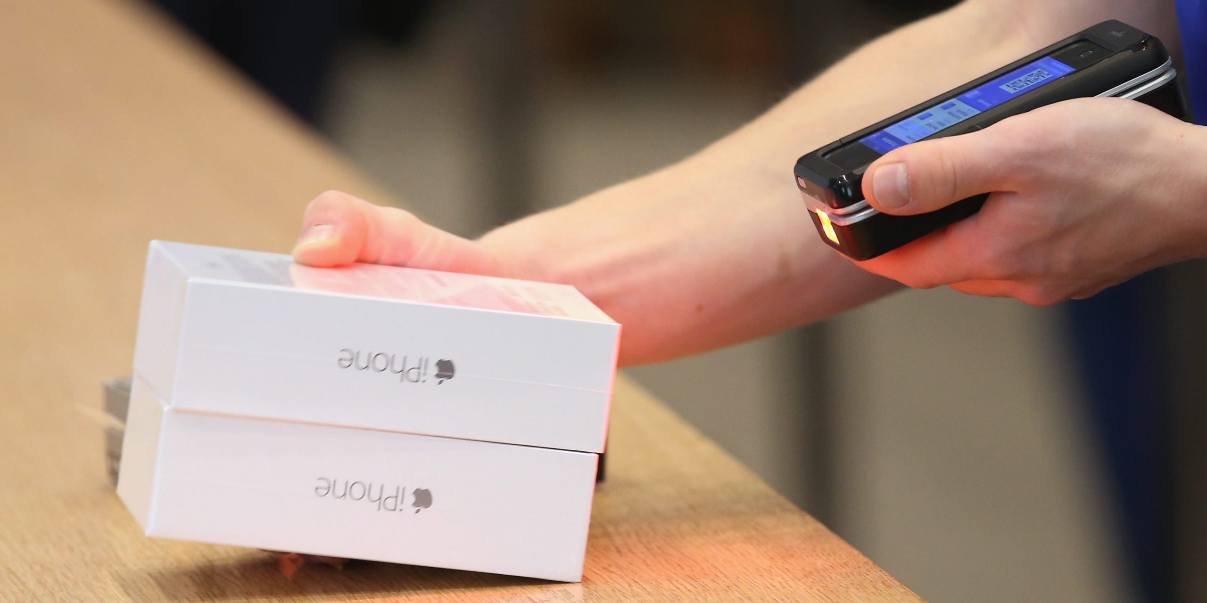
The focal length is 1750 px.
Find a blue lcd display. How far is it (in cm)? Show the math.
Position in the image: (966, 105)
Endpoints: (867, 146), (1065, 64)
Size in pixels = sqrt((1065 - 867)^2 + (146 - 64)^2) = 214 px
Physical size: about 7.0 cm
Distance from the camera = focal length * physical size / size in pixels = 1750 * 7.0 / 214 = 57.2 cm
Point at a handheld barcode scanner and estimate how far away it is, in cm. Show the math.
Position in the image: (975, 111)
Endpoints: (813, 212), (1156, 39)
Size in pixels = sqrt((1156 - 813)^2 + (212 - 39)^2) = 384 px
Physical size: about 12.5 cm
Distance from the camera = focal length * physical size / size in pixels = 1750 * 12.5 / 384 = 57.0 cm
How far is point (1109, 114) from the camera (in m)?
0.550
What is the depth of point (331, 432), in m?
0.506
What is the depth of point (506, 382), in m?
0.505
